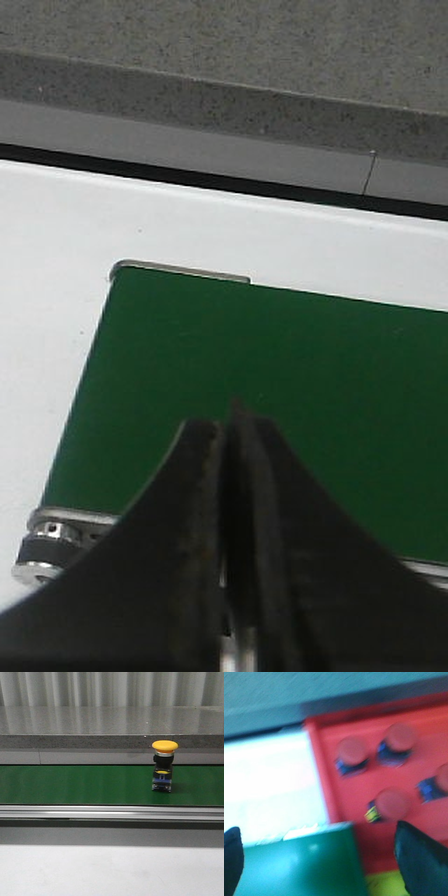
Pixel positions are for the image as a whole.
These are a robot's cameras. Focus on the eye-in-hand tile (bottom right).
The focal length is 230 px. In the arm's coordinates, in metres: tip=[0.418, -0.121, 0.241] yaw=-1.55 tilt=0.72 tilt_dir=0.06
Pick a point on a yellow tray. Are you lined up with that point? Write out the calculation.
Yellow tray: pixel (385, 884)
Where the gripper would land, going straight down: (326, 854)
Gap right in the picture ~ 0.076 m
Gap up in the picture ~ -0.035 m
Picture right, in the arm's axes = (cos(yaw), sin(yaw)) = (cos(-1.55), sin(-1.55)) = (0.021, -1.000)
Picture up, in the arm's axes = (-sin(yaw), cos(yaw)) = (1.000, 0.021)
Move = gap right * picture right + gap up * picture up = 0.076 * (0.021, -1.000) + (-0.035) * (1.000, 0.021) = (-0.033, -0.077) m
Target = tip + move = (0.418, -0.121) + (-0.033, -0.077) = (0.385, -0.198) m
Distance to move = sqrt((-0.033)**2 + (-0.077)**2) = 0.084 m
Lined up (within 0.02 m)? 0.084 >= 0.02, so no
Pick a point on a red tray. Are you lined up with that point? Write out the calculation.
Red tray: pixel (430, 761)
Where the gripper would land, going straight down: (326, 854)
Gap right in the picture ~ 0.158 m
Gap up in the picture ~ 0.133 m
Picture right, in the arm's axes = (cos(yaw), sin(yaw)) = (cos(-1.55), sin(-1.55)) = (0.021, -1.000)
Picture up, in the arm's axes = (-sin(yaw), cos(yaw)) = (1.000, 0.021)
Move = gap right * picture right + gap up * picture up = 0.158 * (0.021, -1.000) + 0.133 * (1.000, 0.021) = (0.136, -0.155) m
Target = tip + move = (0.418, -0.121) + (0.136, -0.155) = (0.554, -0.276) m
Distance to move = sqrt(0.136**2 + (-0.155)**2) = 0.206 m
Lined up (within 0.02 m)? 0.206 >= 0.02, so no
